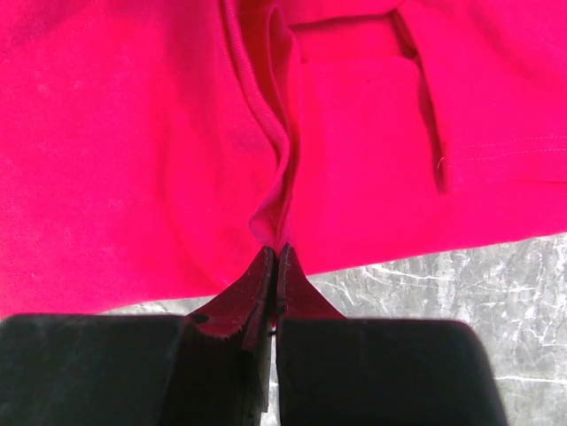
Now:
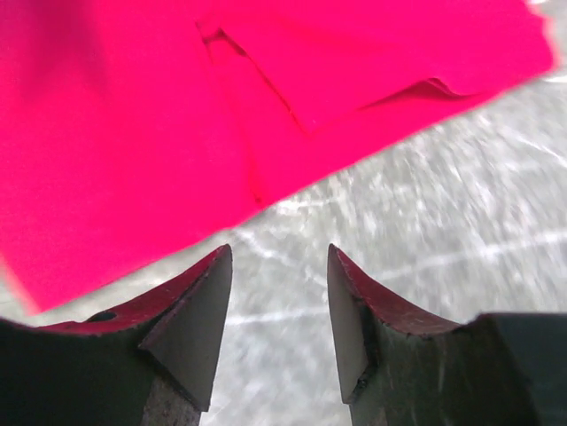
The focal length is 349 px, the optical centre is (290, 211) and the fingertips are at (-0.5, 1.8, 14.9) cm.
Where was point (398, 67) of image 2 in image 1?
out of view
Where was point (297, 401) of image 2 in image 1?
out of view
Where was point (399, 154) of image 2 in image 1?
[536, 247]
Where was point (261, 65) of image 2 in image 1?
[429, 80]
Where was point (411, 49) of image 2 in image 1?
out of view
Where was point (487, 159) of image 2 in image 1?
out of view
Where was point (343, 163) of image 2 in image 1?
[471, 242]
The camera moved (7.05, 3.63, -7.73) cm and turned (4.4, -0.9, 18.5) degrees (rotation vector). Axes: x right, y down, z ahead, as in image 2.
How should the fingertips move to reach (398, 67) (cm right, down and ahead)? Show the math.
In image 1: out of view, so can't triangulate
Depth by eye ≈ 24.9 cm
Right of the camera = (x - centre x) · depth / focal length = (398 - 290) · 24.9 / 349 = 7.7 cm
Down from the camera = (y - centre y) · depth / focal length = (67 - 211) · 24.9 / 349 = -10.3 cm
From the fingertips = (right, down, depth) - fingertips = (7.7, -10.3, 24.9) - (-0.5, 1.8, 14.9) = (8.2, -12.1, 10.0) cm
Between the fingers? no
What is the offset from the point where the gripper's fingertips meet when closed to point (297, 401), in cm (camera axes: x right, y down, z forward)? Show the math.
In image 1: out of view, so can't triangulate
Depth by eye ≈ 32.9 cm
Right of the camera ≈ 0.6 cm
Down from the camera ≈ 18.1 cm
From the fingertips = (right, down, depth) - fingertips = (0.6, 18.1, 32.9) - (-0.5, 1.8, 14.9) = (1.1, 16.3, 18.0) cm
Between the fingers? no
